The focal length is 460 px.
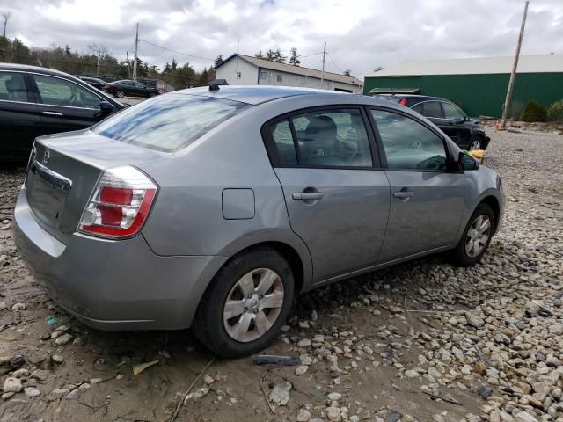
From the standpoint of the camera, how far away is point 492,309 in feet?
12.6

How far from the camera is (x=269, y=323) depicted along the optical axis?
2836 mm

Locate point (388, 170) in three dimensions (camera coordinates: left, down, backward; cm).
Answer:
(-78, -30, -339)

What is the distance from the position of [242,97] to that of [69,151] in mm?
1125

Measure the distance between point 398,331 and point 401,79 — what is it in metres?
46.9

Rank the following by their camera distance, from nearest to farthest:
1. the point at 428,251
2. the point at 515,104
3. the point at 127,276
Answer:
the point at 127,276 → the point at 428,251 → the point at 515,104

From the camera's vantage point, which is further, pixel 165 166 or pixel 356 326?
pixel 356 326

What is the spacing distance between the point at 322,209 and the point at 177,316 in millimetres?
1077

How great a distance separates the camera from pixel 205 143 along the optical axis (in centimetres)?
253

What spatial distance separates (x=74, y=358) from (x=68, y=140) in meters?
1.30

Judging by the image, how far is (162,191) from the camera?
226 cm

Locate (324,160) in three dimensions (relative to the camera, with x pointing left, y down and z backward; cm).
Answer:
(-28, -33, -303)

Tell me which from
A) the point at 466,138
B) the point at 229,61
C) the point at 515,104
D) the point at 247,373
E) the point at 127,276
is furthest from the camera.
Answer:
the point at 229,61

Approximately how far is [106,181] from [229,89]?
1.41 metres

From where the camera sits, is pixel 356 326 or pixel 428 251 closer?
pixel 356 326

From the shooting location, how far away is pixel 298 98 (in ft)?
9.97

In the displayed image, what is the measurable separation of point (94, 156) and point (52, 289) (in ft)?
2.42

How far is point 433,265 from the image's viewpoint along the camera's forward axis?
4562mm

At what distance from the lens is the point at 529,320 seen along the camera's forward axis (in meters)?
3.68

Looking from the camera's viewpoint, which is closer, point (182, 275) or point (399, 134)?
point (182, 275)

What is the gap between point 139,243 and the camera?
2.22 metres

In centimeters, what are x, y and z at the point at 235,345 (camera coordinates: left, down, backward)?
(27, 78, -268)

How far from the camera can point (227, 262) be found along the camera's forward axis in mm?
2502
